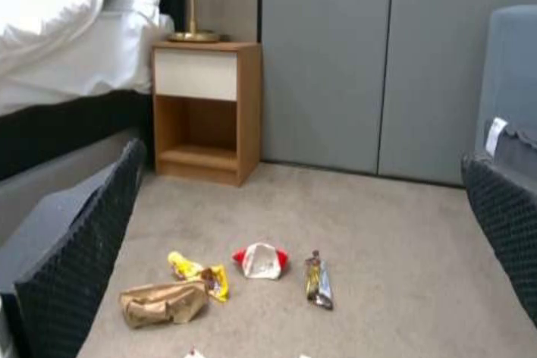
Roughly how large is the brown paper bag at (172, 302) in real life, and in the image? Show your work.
Physical span: about 18.8 cm
Edge pixels: (122, 308), (207, 299)
Span in pixels = sqrt((207 - 122)^2 + (308 - 299)^2) = 85 px
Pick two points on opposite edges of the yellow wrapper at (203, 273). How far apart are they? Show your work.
Physical span: about 18.1 cm
Edge pixels: (169, 255), (228, 287)
Span in pixels = sqrt((228 - 169)^2 + (287 - 255)^2) = 67 px
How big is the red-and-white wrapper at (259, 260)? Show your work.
Physical span: about 14.7 cm
Edge pixels: (233, 258), (286, 262)
Span in pixels = sqrt((286 - 233)^2 + (262 - 258)^2) = 53 px
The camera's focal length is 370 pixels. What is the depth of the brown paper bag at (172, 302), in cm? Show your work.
Distance from the camera = focal length * physical span / span in pixels = 370 * 18.8 / 85 = 81.8 cm
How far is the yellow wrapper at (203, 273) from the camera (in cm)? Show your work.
Distance from the camera = focal length * physical span / span in pixels = 370 * 18.1 / 67 = 100.0 cm
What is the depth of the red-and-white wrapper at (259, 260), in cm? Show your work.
Distance from the camera = focal length * physical span / span in pixels = 370 * 14.7 / 53 = 102.6 cm
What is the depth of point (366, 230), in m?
1.278
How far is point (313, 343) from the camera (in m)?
0.818
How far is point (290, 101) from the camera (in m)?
1.744
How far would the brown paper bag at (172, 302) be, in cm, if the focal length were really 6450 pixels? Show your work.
Distance from the camera = focal length * physical span / span in pixels = 6450 * 18.8 / 85 = 1426.6 cm
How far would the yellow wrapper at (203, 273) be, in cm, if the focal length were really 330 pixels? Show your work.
Distance from the camera = focal length * physical span / span in pixels = 330 * 18.1 / 67 = 89.1 cm
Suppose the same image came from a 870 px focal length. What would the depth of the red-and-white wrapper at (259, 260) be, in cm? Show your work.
Distance from the camera = focal length * physical span / span in pixels = 870 * 14.7 / 53 = 241.3 cm
